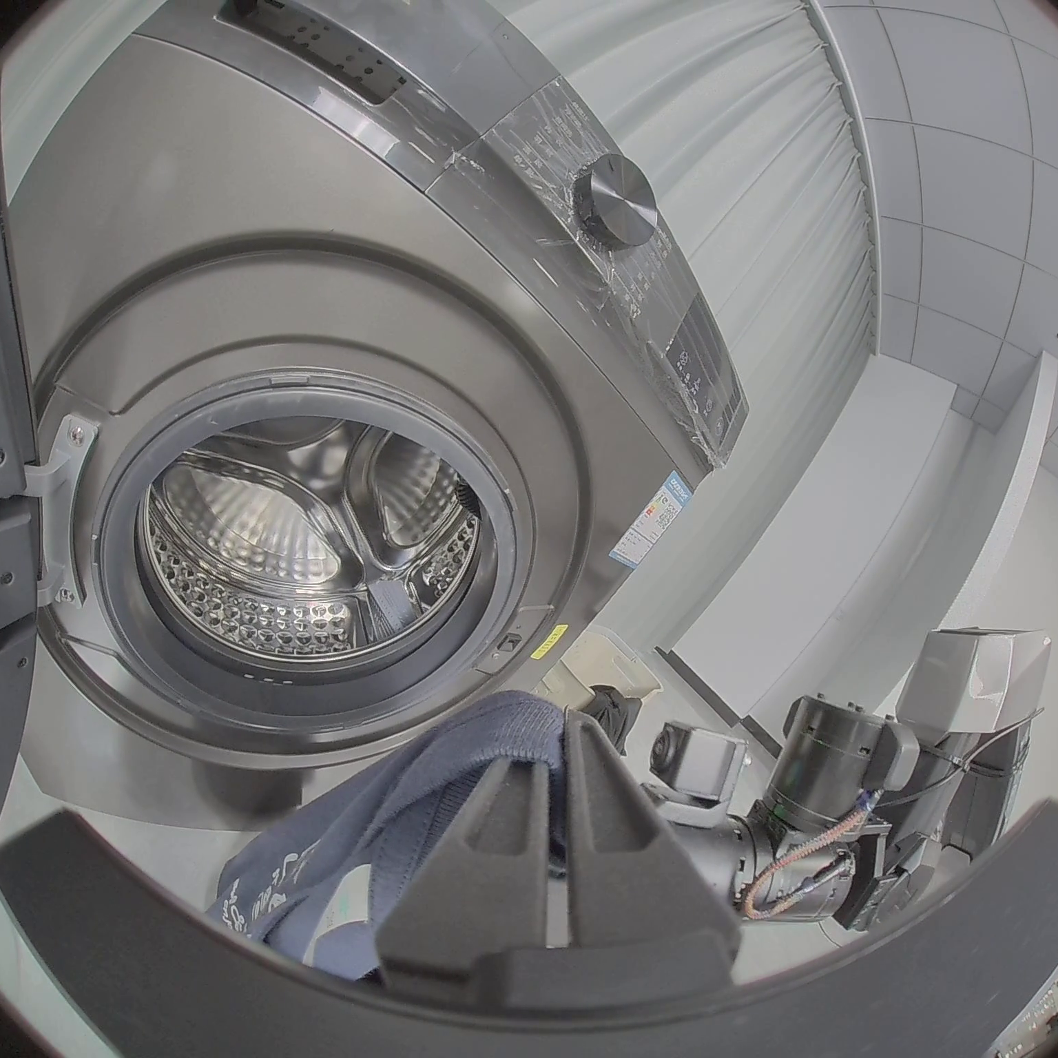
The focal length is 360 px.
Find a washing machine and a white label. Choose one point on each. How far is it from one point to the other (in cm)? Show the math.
Washing machine: at (377, 376), depth ≈ 17.7 cm
White label: at (662, 508), depth ≈ 37.6 cm
Offset in the image plane ≈ 22.5 cm
Depth offset = 37.6 - 17.7 = 19.9 cm
Distance = √(offset in the image plane² + depth offset²) = √(22.5² + 19.9²) = 30.0 cm
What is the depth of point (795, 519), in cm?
210.0
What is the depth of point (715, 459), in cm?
36.0
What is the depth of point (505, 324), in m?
0.19
